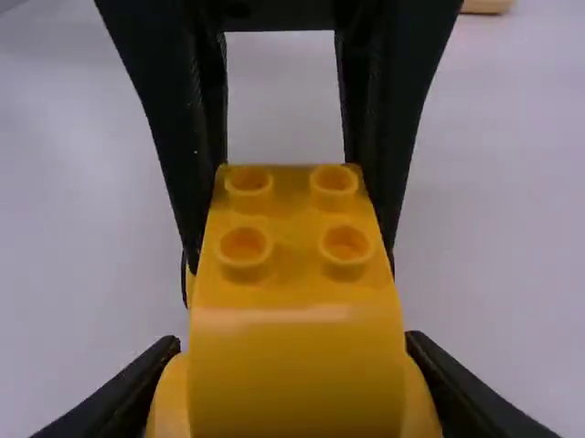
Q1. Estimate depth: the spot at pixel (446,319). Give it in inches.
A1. Roughly 4.8in.

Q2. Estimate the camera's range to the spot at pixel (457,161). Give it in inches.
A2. Estimated at 7.4in.

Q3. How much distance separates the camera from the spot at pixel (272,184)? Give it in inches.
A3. Roughly 3.1in.

